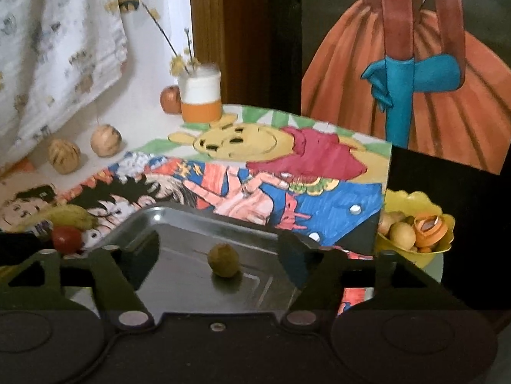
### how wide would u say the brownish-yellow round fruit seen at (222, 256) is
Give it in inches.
1

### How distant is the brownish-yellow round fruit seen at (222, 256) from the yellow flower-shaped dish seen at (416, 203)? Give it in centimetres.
55

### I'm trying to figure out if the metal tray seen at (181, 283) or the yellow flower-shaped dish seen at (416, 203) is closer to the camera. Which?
metal tray

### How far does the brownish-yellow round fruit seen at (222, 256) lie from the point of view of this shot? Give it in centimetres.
22

